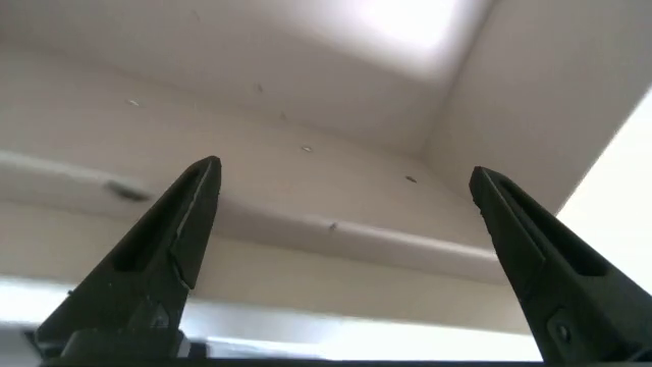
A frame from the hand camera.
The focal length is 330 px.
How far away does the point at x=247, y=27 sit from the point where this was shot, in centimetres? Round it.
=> 23 centimetres
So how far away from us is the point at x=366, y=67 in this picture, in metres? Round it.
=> 0.25 metres
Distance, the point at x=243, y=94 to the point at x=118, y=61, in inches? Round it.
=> 3 inches
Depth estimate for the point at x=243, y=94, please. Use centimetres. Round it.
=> 25 centimetres
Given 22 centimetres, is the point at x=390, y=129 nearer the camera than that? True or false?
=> False
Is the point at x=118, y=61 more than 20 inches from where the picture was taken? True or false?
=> False
